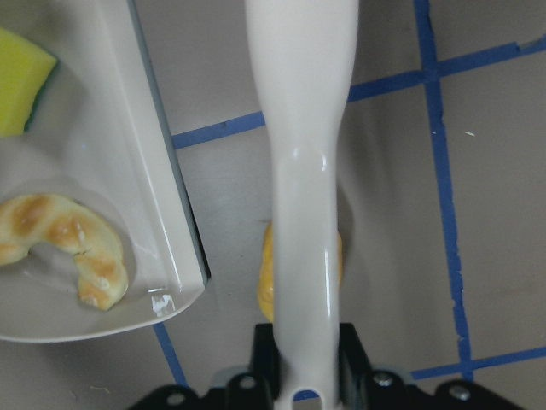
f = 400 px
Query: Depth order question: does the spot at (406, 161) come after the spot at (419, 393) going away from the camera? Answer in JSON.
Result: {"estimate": true}
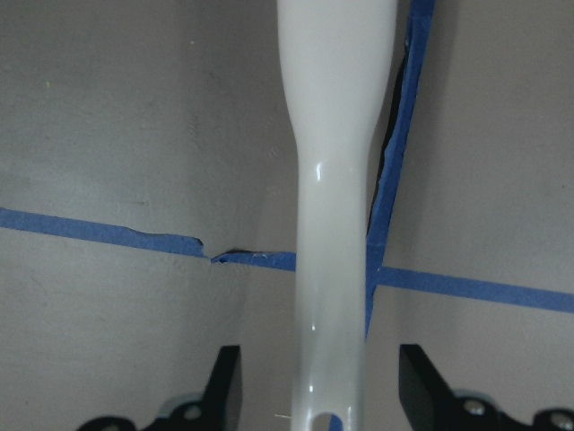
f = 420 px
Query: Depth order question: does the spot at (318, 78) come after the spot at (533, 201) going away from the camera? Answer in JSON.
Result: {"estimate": false}
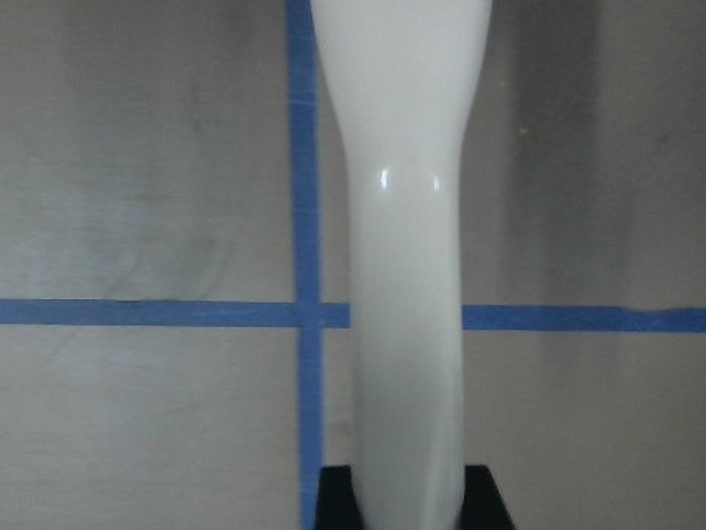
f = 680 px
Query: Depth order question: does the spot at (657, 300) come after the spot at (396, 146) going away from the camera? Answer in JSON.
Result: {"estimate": true}
